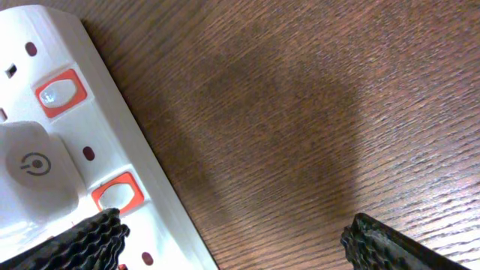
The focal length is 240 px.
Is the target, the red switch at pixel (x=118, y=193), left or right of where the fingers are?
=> left
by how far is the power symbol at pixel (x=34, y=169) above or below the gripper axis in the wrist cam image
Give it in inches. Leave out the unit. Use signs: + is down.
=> -0.8
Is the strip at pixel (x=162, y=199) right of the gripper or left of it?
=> left
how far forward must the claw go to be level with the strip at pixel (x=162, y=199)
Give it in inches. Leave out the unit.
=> 0.9
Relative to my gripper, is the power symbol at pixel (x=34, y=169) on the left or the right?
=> left
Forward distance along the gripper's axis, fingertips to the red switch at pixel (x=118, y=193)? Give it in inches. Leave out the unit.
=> 0.7
